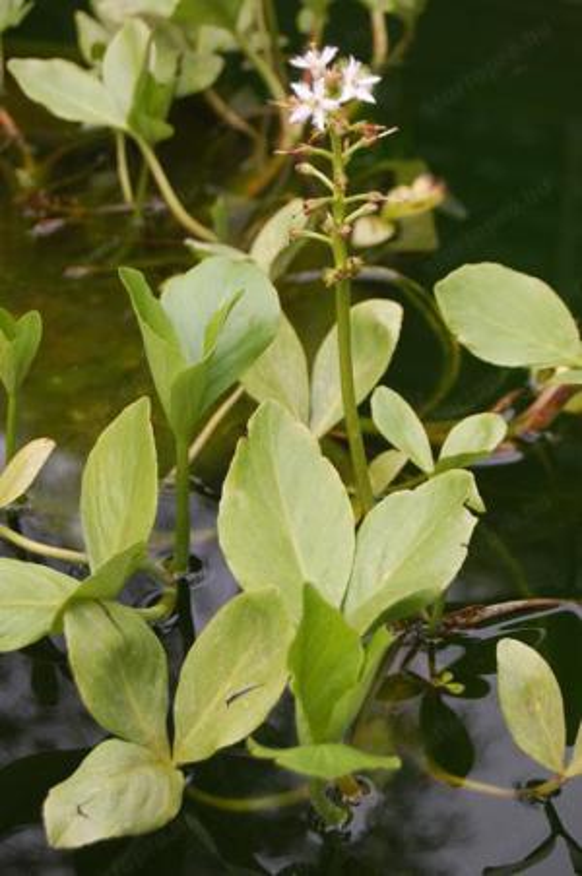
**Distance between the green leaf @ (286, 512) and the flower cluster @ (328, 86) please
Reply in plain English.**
I get 5in.

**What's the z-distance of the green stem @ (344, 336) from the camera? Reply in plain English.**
Close to 30in.

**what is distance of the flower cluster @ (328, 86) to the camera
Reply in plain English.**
It's roughly 28in from the lens.

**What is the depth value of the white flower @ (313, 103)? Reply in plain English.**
28in from the camera.

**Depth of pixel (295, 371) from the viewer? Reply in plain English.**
Its depth is about 34in.

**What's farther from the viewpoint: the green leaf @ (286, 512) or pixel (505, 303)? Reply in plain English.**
Pixel (505, 303) is deeper.

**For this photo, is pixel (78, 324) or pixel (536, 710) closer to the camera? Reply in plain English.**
That would be pixel (536, 710).

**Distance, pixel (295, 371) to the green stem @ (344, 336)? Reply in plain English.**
Around 4in.

